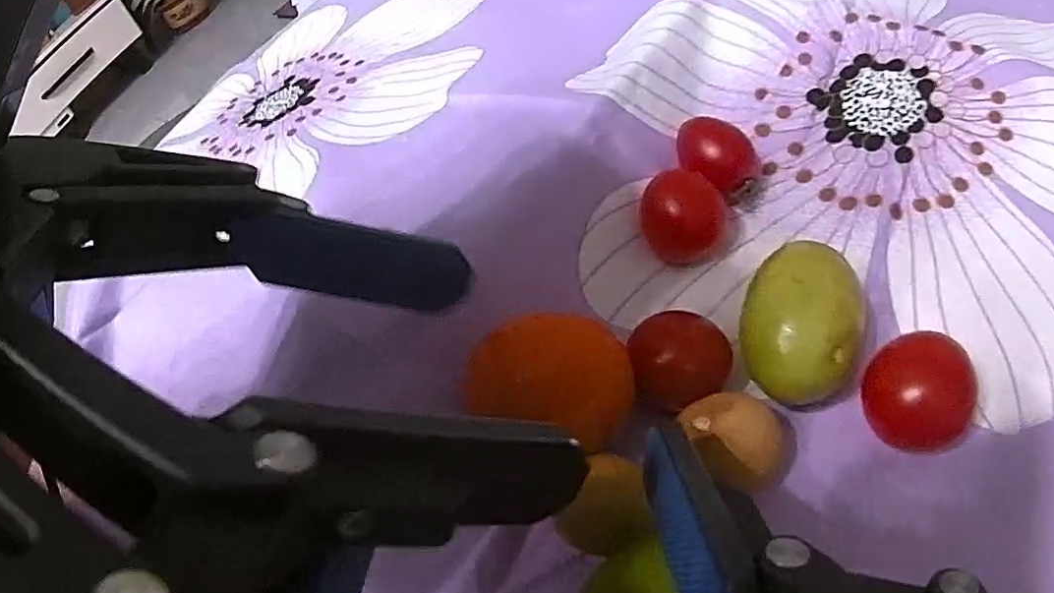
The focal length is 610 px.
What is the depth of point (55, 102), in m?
1.463
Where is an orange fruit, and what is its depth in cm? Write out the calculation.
Location: (562, 370)
Endpoints: (474, 347), (632, 399)
Span in the image = √((632 − 474)² + (399 − 347)²) = 166 px
Real span ≈ 4.1 cm
Depth = focal length × real span / span in the image = 610 × 4.1 / 166 = 15.1 cm
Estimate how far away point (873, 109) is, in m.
0.190
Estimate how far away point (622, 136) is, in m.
0.202
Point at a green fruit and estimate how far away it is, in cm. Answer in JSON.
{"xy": [803, 317], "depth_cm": 13.7}
